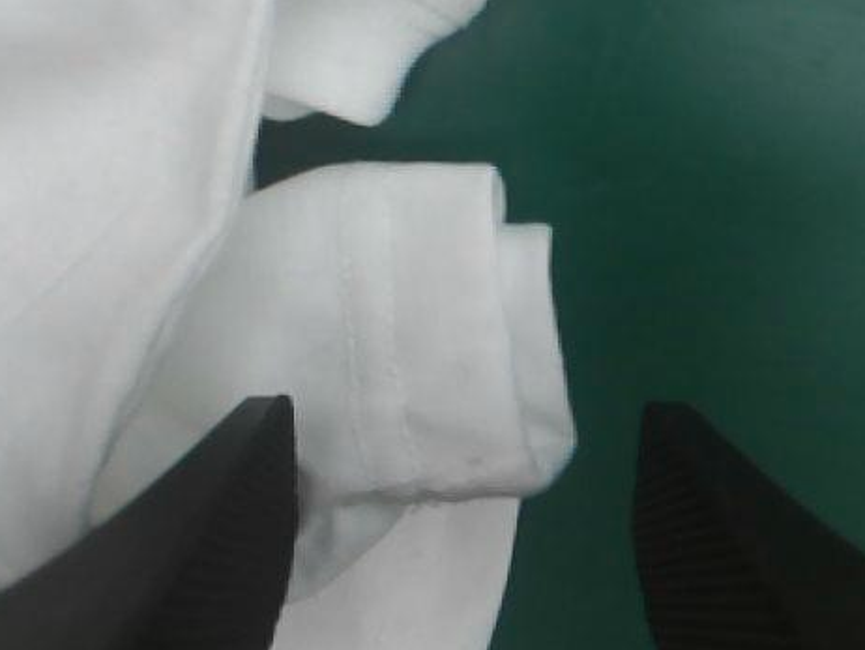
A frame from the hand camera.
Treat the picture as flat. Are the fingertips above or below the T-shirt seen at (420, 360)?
below
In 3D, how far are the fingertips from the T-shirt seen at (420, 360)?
about 1.7 cm
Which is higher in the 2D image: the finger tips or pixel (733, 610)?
the finger tips
